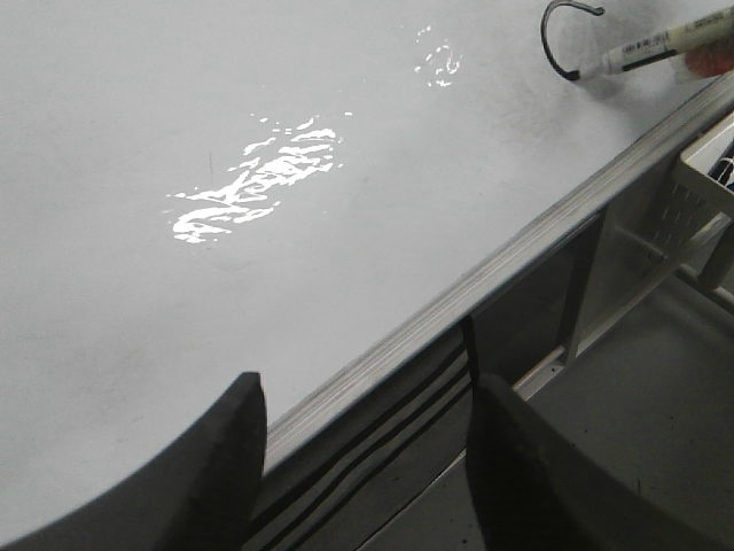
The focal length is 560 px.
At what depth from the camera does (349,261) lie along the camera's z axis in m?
0.300

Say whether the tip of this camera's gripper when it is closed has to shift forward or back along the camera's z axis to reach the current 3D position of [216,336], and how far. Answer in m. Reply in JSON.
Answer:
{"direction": "forward", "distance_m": 0.160}

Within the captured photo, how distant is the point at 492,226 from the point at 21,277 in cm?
24.0

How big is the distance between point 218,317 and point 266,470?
0.084 m

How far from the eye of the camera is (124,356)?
26.2cm

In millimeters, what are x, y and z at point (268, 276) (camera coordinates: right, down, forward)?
(-50, 12, 283)

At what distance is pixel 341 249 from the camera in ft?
0.977

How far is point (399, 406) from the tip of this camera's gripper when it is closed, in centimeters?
34.6

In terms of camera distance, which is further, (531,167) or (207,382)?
(531,167)

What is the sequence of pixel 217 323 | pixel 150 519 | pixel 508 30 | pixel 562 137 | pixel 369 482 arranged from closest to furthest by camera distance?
pixel 150 519, pixel 217 323, pixel 508 30, pixel 562 137, pixel 369 482

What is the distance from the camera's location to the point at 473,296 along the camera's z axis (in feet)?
1.082

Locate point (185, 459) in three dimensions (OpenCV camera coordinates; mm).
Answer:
(-25, 29, 79)

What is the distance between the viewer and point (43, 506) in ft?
0.840

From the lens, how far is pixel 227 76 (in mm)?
266

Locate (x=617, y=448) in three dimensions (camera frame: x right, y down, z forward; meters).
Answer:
(0.462, 0.362, 1.056)

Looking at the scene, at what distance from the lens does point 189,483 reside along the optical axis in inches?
2.89

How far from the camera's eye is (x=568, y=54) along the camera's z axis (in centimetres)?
33.9

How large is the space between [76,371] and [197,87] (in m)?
0.139

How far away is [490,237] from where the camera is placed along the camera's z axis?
33.4 centimetres

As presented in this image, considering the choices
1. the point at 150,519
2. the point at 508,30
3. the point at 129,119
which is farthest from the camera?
the point at 508,30

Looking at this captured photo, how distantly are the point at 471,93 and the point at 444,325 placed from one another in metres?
0.132

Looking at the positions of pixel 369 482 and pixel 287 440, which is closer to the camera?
pixel 287 440

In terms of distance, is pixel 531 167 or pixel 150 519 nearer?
pixel 150 519

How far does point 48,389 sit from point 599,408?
1.064m

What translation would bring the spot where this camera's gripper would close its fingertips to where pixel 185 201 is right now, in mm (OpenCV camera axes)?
(-84, -57, 147)

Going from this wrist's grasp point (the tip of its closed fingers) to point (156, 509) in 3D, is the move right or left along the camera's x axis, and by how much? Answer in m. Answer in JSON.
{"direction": "left", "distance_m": 0.025}

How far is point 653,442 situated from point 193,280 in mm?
1049
